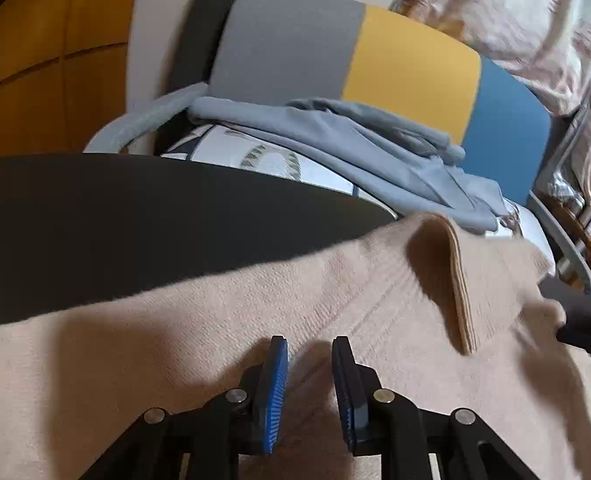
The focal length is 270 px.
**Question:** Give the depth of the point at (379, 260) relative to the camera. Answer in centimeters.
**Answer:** about 18.0 centimeters

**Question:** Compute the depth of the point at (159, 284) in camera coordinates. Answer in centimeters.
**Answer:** about 15.0 centimeters

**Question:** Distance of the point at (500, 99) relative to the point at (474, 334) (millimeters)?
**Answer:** about 864 millimeters

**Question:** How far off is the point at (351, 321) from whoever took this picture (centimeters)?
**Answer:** about 14.5 centimeters

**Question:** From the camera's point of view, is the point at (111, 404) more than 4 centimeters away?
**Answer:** yes

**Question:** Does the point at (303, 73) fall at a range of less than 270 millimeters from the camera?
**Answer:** no

